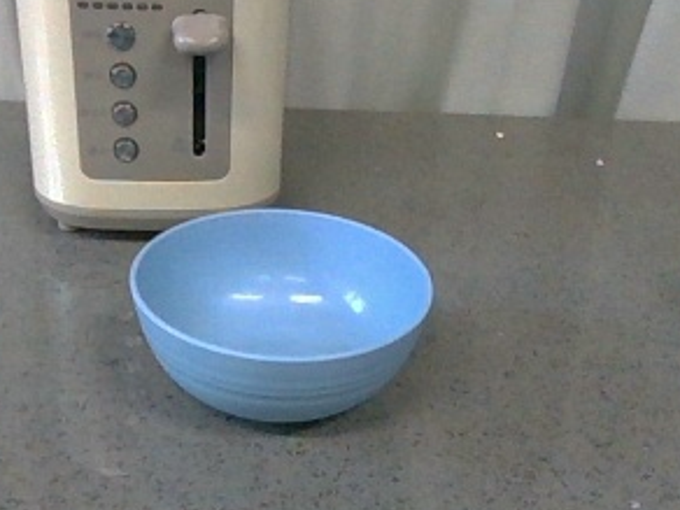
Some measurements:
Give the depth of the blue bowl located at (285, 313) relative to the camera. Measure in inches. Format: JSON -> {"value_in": 18.8}
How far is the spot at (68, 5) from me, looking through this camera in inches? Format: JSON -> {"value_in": 19.1}
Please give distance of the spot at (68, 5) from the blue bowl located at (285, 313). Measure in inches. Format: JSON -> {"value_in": 7.7}
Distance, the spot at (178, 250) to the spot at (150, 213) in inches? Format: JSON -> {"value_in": 3.9}
